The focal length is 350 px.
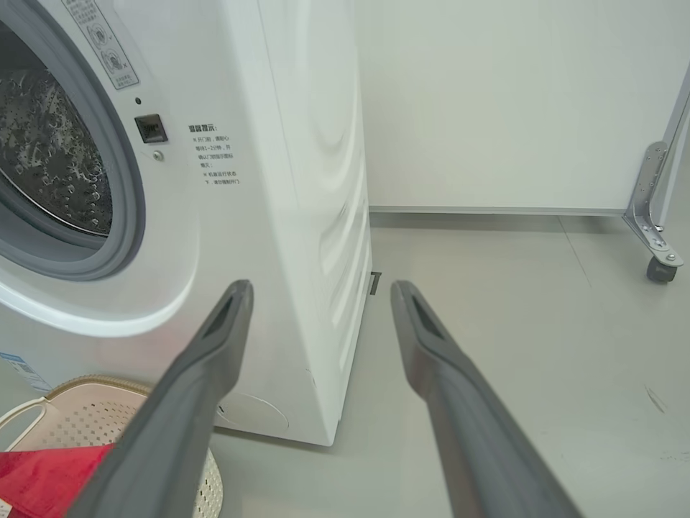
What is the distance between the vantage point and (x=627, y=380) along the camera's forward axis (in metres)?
0.549

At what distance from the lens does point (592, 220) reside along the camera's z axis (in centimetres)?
91.8

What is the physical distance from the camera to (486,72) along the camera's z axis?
0.717 metres

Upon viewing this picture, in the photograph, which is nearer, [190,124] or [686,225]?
[190,124]

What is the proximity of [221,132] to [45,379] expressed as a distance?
1.900 feet

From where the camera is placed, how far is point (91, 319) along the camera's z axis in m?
0.404

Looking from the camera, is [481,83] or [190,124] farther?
[481,83]

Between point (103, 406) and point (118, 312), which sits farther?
point (103, 406)

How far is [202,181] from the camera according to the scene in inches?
10.12

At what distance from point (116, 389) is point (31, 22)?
0.416 meters

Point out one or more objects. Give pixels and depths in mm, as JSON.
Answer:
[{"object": "castor", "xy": [659, 270], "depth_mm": 706}, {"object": "white panel", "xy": [494, 108], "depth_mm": 751}]

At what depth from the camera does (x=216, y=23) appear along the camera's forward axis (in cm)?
20.5

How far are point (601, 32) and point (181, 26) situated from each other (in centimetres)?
74.0

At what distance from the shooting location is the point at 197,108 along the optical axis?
0.755 ft

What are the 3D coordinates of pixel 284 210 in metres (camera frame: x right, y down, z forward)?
(-0.051, -0.040, 0.287)

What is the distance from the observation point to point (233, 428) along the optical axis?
0.482 meters

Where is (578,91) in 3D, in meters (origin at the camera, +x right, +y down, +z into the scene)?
(0.431, -0.312, 0.709)

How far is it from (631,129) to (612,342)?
0.419 meters
